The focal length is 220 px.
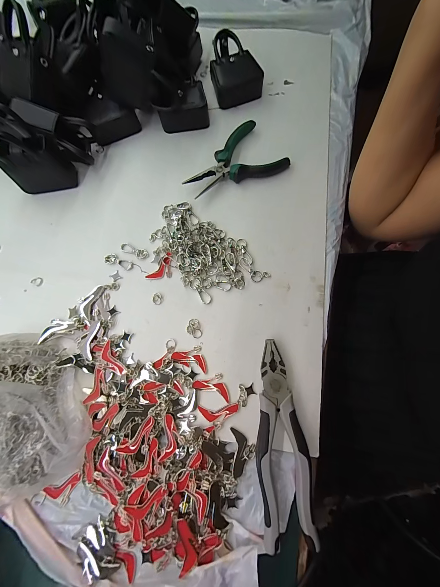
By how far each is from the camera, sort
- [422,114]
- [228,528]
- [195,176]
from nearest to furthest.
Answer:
[422,114] → [228,528] → [195,176]

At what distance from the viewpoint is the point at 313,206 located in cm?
32.0

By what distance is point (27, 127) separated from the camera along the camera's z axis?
300mm

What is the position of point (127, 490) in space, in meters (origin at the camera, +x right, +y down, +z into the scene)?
(-0.099, 0.211, 0.241)

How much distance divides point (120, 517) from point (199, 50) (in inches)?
26.82

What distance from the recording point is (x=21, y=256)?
0.329 metres

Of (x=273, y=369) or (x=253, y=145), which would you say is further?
(x=253, y=145)

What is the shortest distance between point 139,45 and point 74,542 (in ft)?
1.890

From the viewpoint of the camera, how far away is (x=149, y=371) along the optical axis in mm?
270

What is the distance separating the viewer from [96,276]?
1.024ft

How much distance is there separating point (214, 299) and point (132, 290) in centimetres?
11.3

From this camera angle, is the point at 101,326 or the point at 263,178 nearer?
the point at 101,326

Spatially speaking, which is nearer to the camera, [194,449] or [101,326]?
[194,449]

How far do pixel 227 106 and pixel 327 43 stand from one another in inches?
10.73

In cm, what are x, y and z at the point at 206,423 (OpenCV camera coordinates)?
(-1.5, 14.9, 25.3)

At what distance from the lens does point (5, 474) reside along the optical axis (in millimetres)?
232

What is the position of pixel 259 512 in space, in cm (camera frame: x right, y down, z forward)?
(4.3, 23.0, 22.9)

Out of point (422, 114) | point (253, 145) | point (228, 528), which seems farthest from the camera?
point (253, 145)

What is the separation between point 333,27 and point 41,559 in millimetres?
880

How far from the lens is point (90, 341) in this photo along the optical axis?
281mm

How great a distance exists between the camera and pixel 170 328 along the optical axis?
0.288 metres

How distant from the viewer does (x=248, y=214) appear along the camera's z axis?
325mm

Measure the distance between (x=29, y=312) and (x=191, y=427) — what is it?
259 mm
